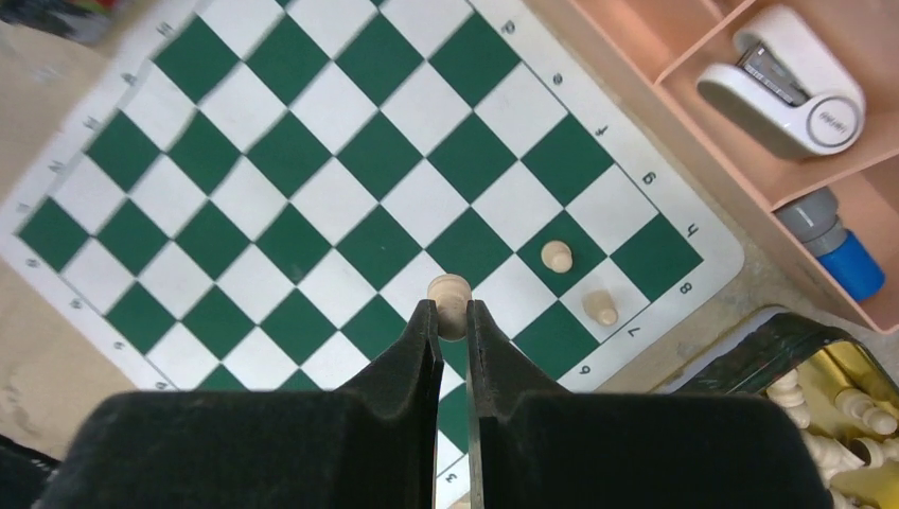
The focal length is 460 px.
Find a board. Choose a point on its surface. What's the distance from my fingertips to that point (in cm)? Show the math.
Where the fingertips would meet: pixel (453, 309), depth: about 15.0 cm
Board: pixel (313, 153), depth: about 26.3 cm
Forward = object depth - fingertip depth = 26.3 - 15.0 = 11.3 cm
Right of the fingertips: about -8.1 cm
Down from the fingertips: about -7.7 cm
Straight-line distance = sqrt(forward^2 + right^2 + down^2) = sqrt(11.3^2 + (-8.1)^2 + (-7.7)^2) = 15.9 cm
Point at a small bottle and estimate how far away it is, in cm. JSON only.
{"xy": [810, 217], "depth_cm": 21.5}
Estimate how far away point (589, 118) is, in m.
0.247
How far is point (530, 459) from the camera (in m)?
0.032
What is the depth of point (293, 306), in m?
0.280
